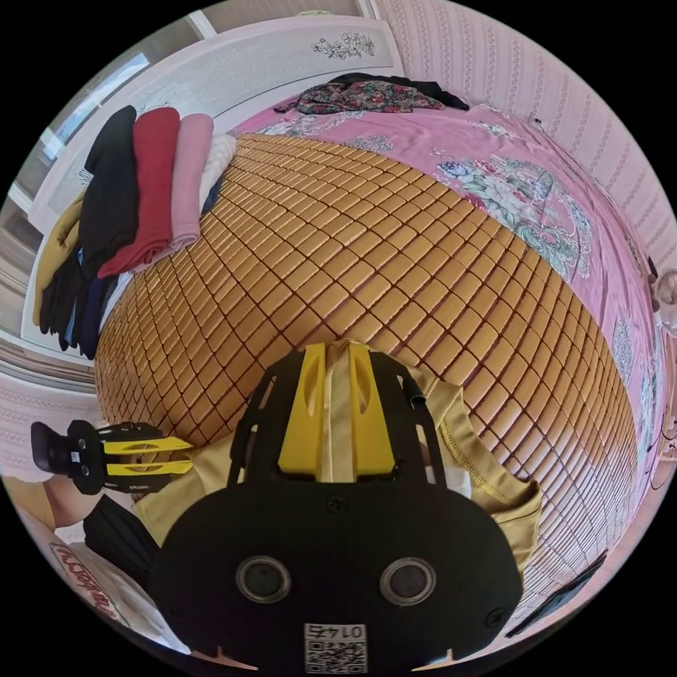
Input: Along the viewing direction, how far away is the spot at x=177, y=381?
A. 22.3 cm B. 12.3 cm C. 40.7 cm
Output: A.
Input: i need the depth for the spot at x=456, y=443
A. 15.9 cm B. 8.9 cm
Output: A.
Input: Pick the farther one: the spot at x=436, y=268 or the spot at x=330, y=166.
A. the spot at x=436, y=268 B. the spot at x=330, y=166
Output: B.
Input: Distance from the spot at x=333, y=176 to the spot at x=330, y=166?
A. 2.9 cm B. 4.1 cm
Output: B.
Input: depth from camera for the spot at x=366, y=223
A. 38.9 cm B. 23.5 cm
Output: B.
